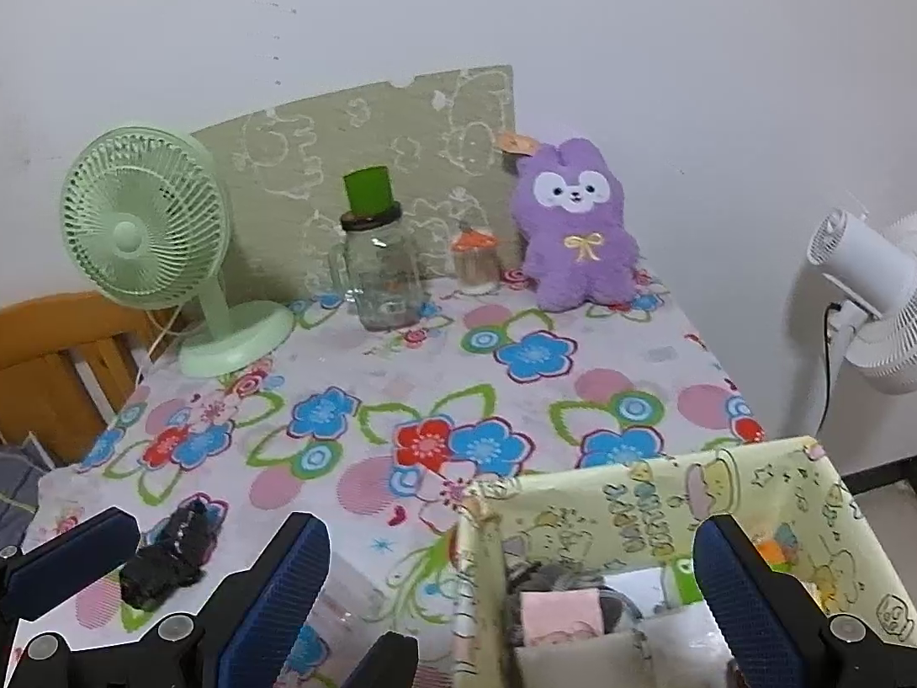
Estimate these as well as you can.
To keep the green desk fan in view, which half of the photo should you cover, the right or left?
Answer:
right
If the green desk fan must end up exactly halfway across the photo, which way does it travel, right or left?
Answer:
right
